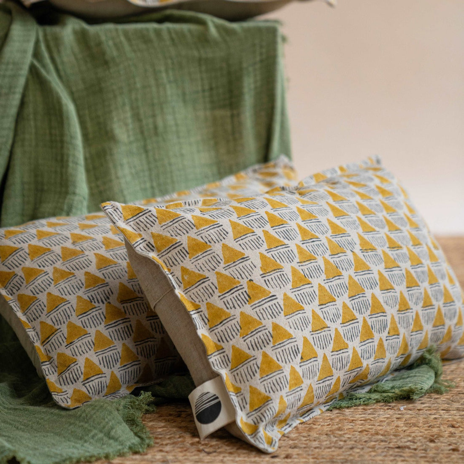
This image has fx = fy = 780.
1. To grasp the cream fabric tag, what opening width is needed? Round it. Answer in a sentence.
It's about 4 centimetres across.
